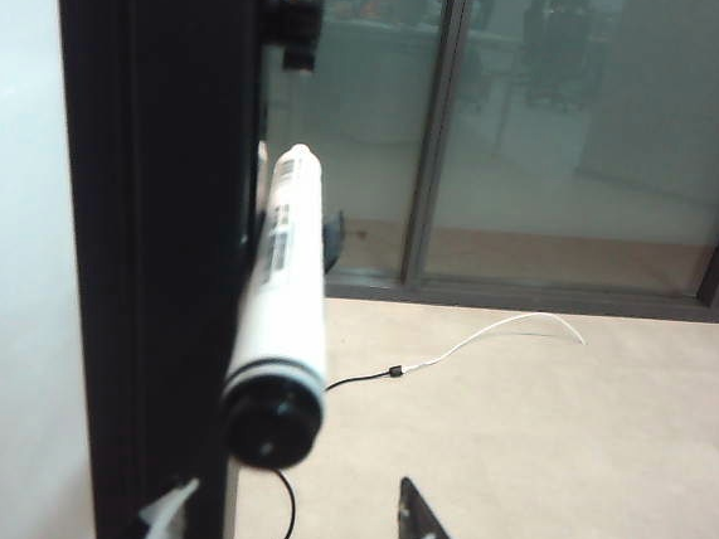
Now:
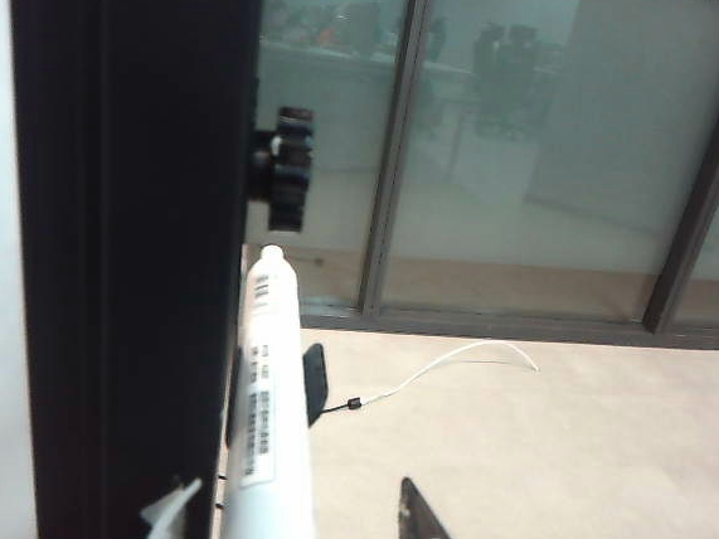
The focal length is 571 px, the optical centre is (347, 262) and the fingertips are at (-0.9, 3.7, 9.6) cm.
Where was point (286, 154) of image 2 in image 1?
out of view
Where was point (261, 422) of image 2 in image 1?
[278, 250]
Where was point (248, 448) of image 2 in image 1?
[266, 268]
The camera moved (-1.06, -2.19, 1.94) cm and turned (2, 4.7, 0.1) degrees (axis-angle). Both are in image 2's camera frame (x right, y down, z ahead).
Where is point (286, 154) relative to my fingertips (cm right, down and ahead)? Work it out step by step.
Same point in image 1: out of view, so can't triangulate
Depth ≈ 9.6 cm
Right of the camera = (x − centre x) × depth / focal length = (286 − 347) × 9.6 / 571 = -1.0 cm
Down from the camera = (y − centre y) × depth / focal length = (154 − 262) × 9.6 / 571 = -1.8 cm
Offset = (right, down, depth) − fingertips = (-1.0, -1.8, 9.6) − (-0.9, 3.7, 9.6) = (-0.1, -5.5, 0.0) cm
If I closed now, would that point be between the fingertips? no
